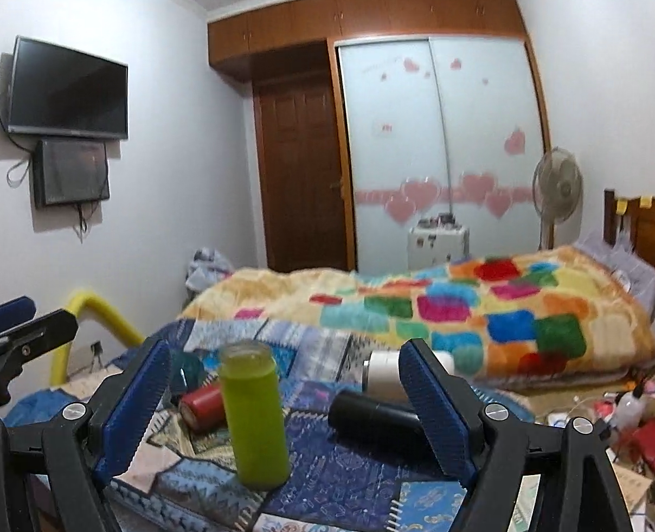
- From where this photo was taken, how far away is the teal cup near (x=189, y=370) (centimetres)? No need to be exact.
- 52 centimetres.
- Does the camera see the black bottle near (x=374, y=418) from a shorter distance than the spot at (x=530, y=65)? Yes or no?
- Yes.
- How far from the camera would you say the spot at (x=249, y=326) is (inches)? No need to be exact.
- 34 inches.
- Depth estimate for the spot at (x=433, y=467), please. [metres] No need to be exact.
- 0.34 metres.
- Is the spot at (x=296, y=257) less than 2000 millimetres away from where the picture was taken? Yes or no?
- No.
